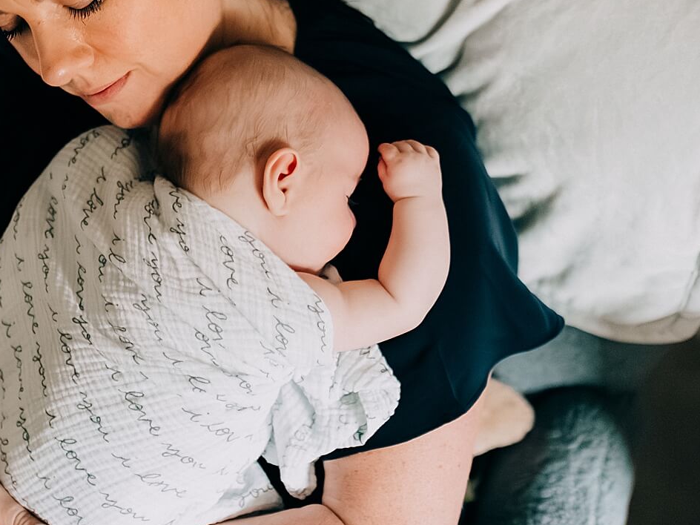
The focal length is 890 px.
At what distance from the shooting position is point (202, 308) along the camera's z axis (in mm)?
718

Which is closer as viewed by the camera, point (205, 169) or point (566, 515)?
point (205, 169)

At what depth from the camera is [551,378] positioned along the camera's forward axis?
3.54 feet

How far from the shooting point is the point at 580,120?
2.75 ft

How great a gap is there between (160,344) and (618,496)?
557 mm

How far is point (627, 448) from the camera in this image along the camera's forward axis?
1037 mm

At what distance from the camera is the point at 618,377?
3.45 feet

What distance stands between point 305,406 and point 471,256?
20 cm

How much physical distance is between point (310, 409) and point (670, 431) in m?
1.00

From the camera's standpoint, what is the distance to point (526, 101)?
87 cm

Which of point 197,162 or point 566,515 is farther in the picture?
point 566,515

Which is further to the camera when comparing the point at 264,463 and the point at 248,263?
the point at 264,463

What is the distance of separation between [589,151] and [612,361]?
0.30m

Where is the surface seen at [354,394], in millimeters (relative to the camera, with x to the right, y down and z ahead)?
(4, 113, 768)

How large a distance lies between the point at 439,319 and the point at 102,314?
0.29m

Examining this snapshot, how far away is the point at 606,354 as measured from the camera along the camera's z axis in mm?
1035

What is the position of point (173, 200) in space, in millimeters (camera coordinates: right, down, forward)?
(-146, -52, 746)

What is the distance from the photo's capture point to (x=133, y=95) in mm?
838

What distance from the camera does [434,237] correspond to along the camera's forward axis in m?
0.76

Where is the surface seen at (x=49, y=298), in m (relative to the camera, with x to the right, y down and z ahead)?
(-0.26, 0.03, 0.80)

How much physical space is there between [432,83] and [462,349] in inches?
10.9
